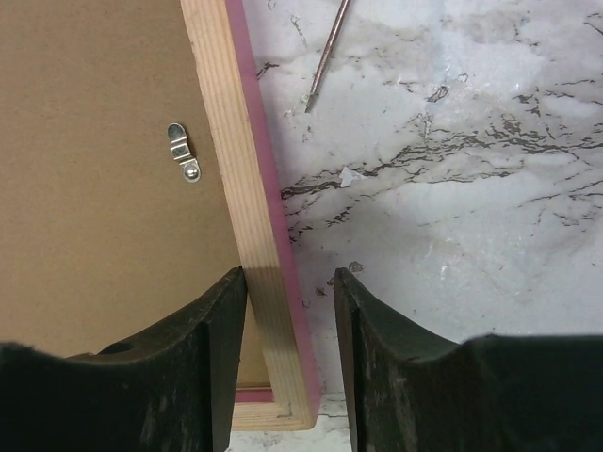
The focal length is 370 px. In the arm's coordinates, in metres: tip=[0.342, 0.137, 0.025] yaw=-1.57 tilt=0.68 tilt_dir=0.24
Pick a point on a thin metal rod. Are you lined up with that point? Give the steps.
Thin metal rod: pixel (340, 21)
Spot straight below the gripper: (289, 277)
Gap right in the image ≈ 0.020 m
Gap up in the image ≈ 0.095 m
Image right, in the arm's axes = (cos(yaw), sin(yaw)) = (cos(-1.57), sin(-1.57)) = (0.001, -1.000)
Image up, in the arm's axes = (-sin(yaw), cos(yaw)) = (1.000, 0.001)
Move = gap right · image right + gap up · image up = 0.020 · (0.001, -1.000) + 0.095 · (1.000, 0.001) = (0.095, -0.020) m
Goal = tip + move = (0.342, 0.137) + (0.095, -0.020) = (0.437, 0.117) m
Length of the move = √(0.095² + (-0.020)²) = 0.097 m
Lined up (within 0.02 m)? 0.097 ≥ 0.02, so no
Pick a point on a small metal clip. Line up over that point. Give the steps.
Small metal clip: pixel (181, 151)
Spot straight below the gripper: (289, 277)
Gap right in the image ≈ -0.046 m
Gap up in the image ≈ 0.051 m
Image right, in the arm's axes = (cos(yaw), sin(yaw)) = (cos(-1.57), sin(-1.57)) = (0.001, -1.000)
Image up, in the arm's axes = (-sin(yaw), cos(yaw)) = (1.000, 0.001)
Move = gap right · image right + gap up · image up = -0.046 · (0.001, -1.000) + 0.051 · (1.000, 0.001) = (0.051, 0.046) m
Goal = tip + move = (0.342, 0.137) + (0.051, 0.046) = (0.393, 0.183) m
Length of the move = √(0.051² + 0.046²) = 0.069 m
Lined up to begin with (within 0.02 m)? 0.069 ≥ 0.02, so no
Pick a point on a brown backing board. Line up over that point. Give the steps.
Brown backing board: pixel (111, 242)
Spot straight below the gripper: (289, 277)
Gap right in the image ≈ -0.088 m
Gap up in the image ≈ 0.010 m
Image right, in the arm's axes = (cos(yaw), sin(yaw)) = (cos(-1.57), sin(-1.57)) = (0.001, -1.000)
Image up, in the arm's axes = (-sin(yaw), cos(yaw)) = (1.000, 0.001)
Move = gap right · image right + gap up · image up = -0.088 · (0.001, -1.000) + 0.010 · (1.000, 0.001) = (0.010, 0.088) m
Goal = tip + move = (0.342, 0.137) + (0.010, 0.088) = (0.352, 0.225) m
Length of the move = √(0.010² + 0.088²) = 0.089 m
Lined up to begin with (within 0.02 m)? 0.089 ≥ 0.02, so no
